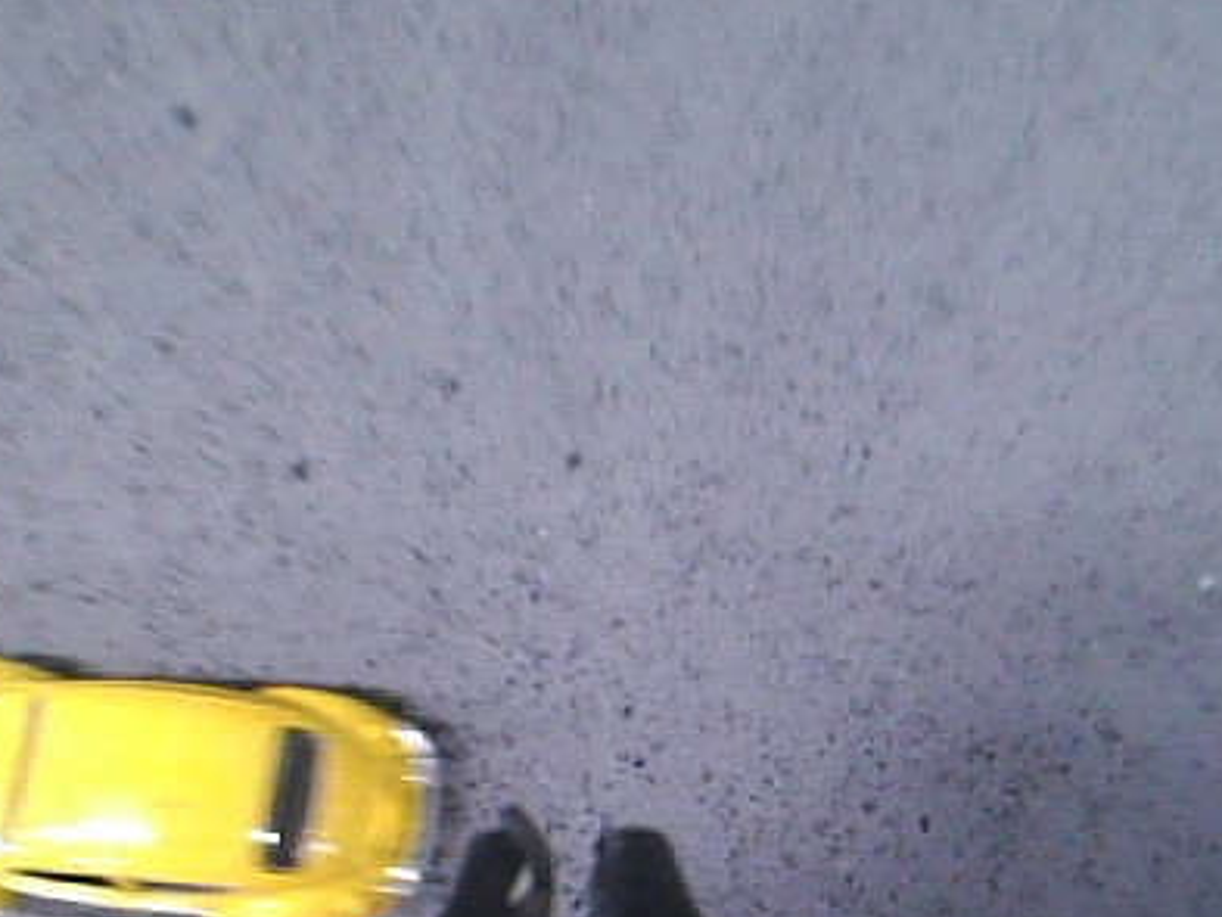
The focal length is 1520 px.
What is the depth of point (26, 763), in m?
0.278
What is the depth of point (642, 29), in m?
0.368
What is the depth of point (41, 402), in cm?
33.8
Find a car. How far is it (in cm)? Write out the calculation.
Pixel: (262, 806)
Endpoints: (133, 910), (155, 681)
Size in pixels = sqrt((155 - 133)^2 + (910 - 681)^2) = 230 px
Physical size: about 4.1 cm
Distance = focal length * physical size / size in pixels = 1520 * 4.1 / 230 = 27.1 cm
